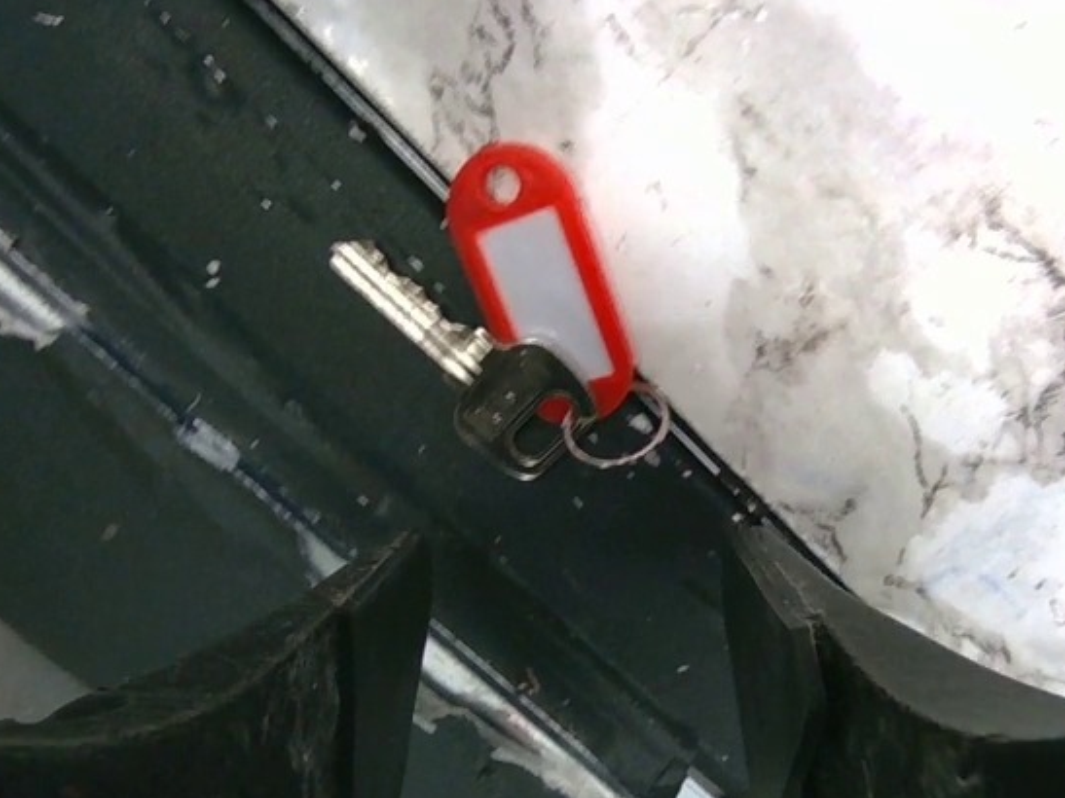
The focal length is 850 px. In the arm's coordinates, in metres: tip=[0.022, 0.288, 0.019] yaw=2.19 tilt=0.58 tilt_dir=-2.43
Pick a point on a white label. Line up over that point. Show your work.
White label: at (542, 279)
Spot straight below the gripper: (583, 523)
Gap right in the image ≈ -0.006 m
Gap up in the image ≈ 0.045 m
Image right, in the arm's axes = (cos(yaw), sin(yaw)) = (cos(2.19), sin(2.19)) = (-0.580, 0.814)
Image up, in the arm's axes = (-sin(yaw), cos(yaw)) = (-0.814, -0.580)
Move = gap right × image right + gap up × image up = -0.006 × (-0.580, 0.814) + 0.045 × (-0.814, -0.580) = (-0.033, -0.031) m
New position = tip + move = (0.022, 0.288) + (-0.033, -0.031) = (-0.011, 0.257) m
Distance to move = √((-0.033)² + (-0.031)²) = 0.045 m
Lined up to begin with (within 0.02 m)? 0.045 ≥ 0.02, so no
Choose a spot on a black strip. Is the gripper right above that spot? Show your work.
Black strip: at (78, 162)
Spot straight below the gripper: (583, 523)
Gap right in the image ≈ -0.083 m
Gap up in the image ≈ 0.065 m
Image right, in the arm's axes = (cos(yaw), sin(yaw)) = (cos(2.19), sin(2.19)) = (-0.580, 0.814)
Image up, in the arm's axes = (-sin(yaw), cos(yaw)) = (-0.814, -0.580)
Move = gap right × image right + gap up × image up = -0.083 × (-0.580, 0.814) + 0.065 × (-0.814, -0.580) = (-0.005, -0.105) m
New position = tip + move = (0.022, 0.288) + (-0.005, -0.105) = (0.017, 0.183) m
Distance to move = √((-0.005)² + (-0.105)²) = 0.105 m
Lined up (within 0.02 m)? 0.105 ≥ 0.02, so no
